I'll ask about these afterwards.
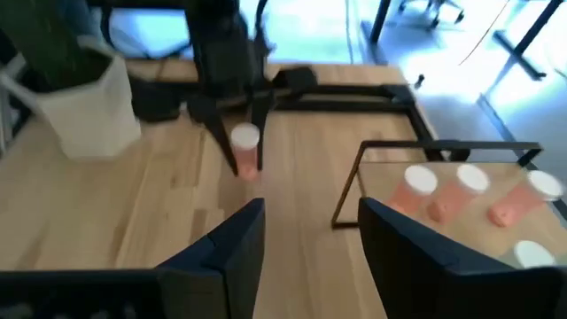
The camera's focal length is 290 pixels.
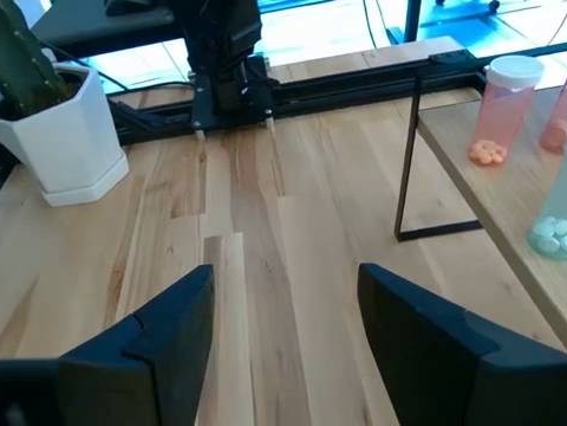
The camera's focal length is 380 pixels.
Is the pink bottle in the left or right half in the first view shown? Right.
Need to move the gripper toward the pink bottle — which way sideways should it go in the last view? Right.
